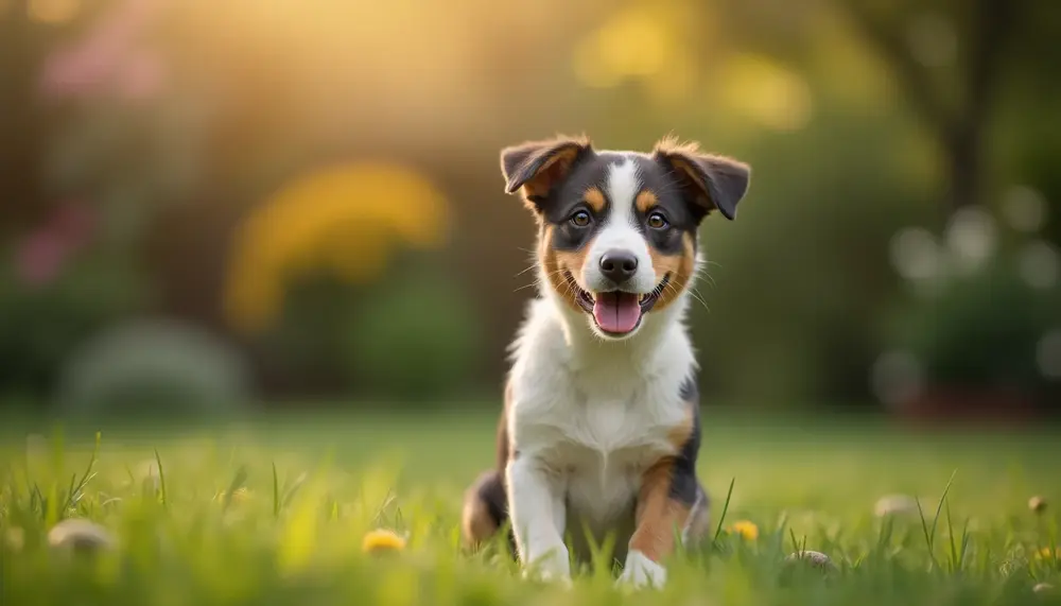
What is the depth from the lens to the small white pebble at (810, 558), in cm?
301.2
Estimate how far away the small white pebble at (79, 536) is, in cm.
223.0
